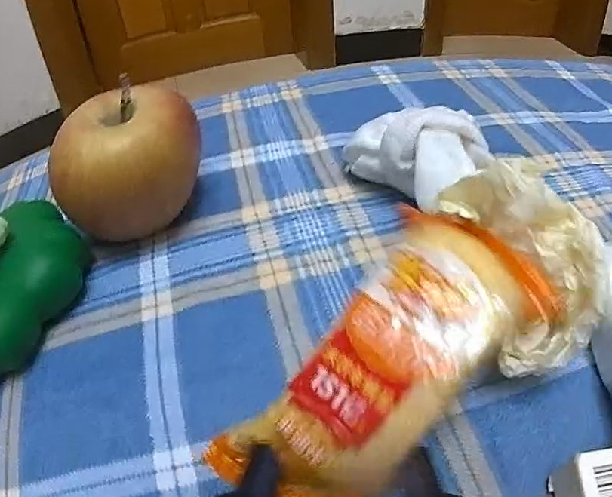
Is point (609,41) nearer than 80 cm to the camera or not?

nope

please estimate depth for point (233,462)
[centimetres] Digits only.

11.7

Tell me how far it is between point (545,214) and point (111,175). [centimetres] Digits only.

15.2

